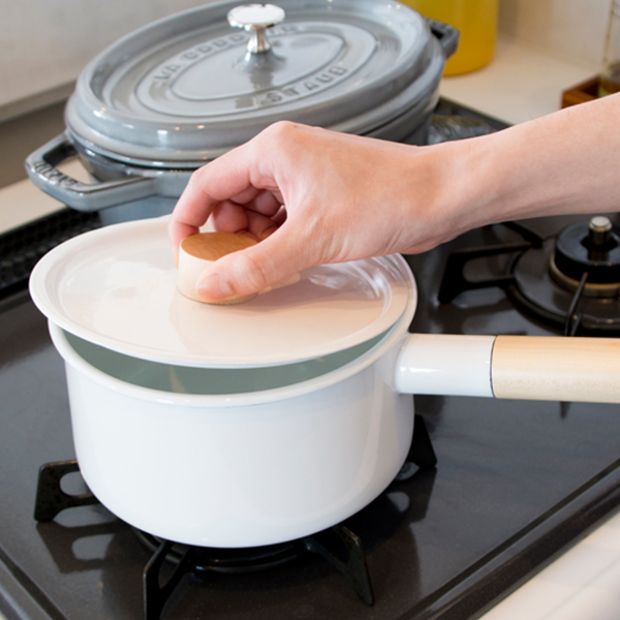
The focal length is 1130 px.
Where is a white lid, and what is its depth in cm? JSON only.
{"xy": [204, 335], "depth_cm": 49.7}
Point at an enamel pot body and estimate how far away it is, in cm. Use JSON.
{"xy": [239, 451], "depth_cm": 48.9}
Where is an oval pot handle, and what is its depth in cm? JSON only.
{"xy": [78, 188], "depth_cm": 63.3}
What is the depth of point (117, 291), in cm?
52.9
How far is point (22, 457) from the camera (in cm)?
63.8
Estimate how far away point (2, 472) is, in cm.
62.8
